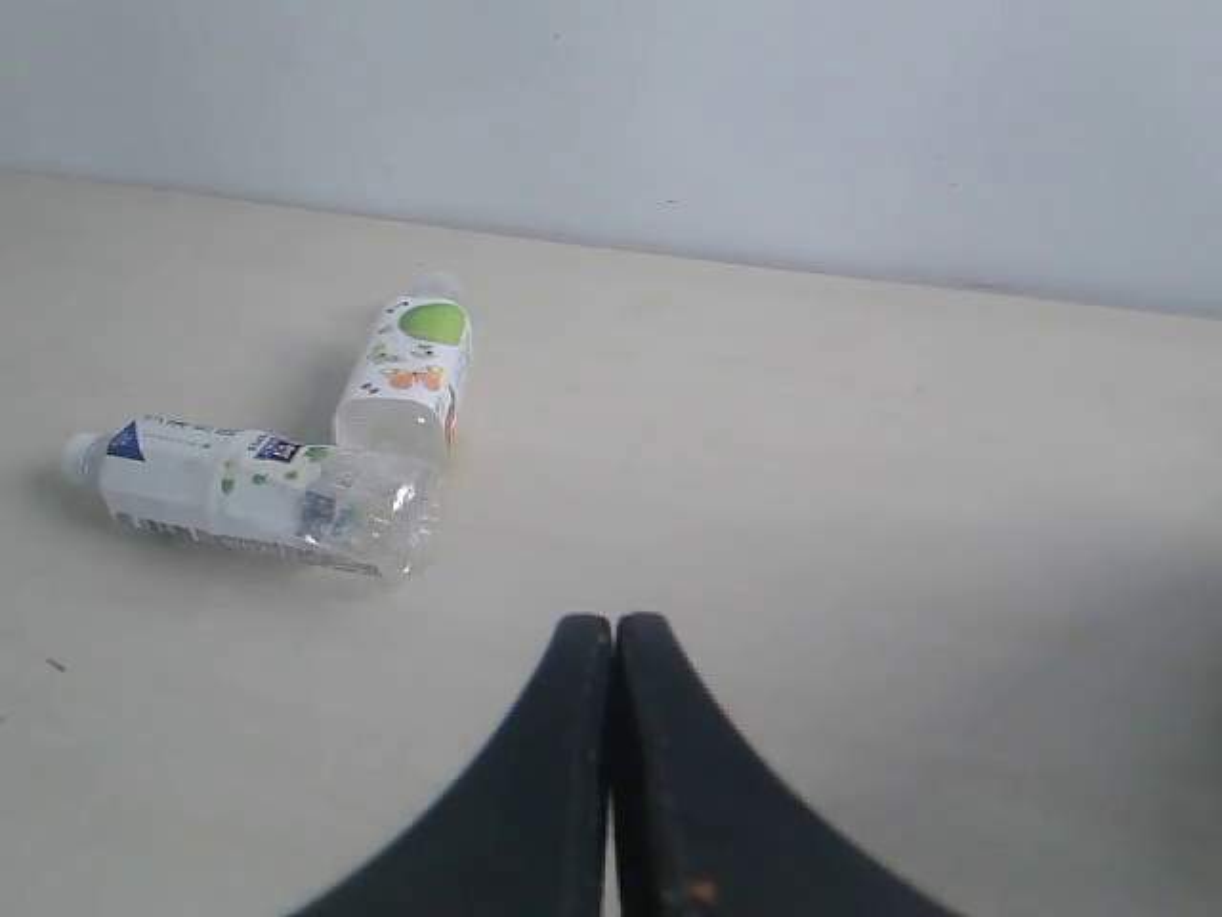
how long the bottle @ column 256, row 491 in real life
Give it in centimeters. I make the bottle @ column 256, row 491 about 21.4 centimeters.
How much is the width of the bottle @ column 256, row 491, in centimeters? About 6.2 centimeters across.
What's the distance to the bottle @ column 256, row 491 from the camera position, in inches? Maybe 18.7 inches.
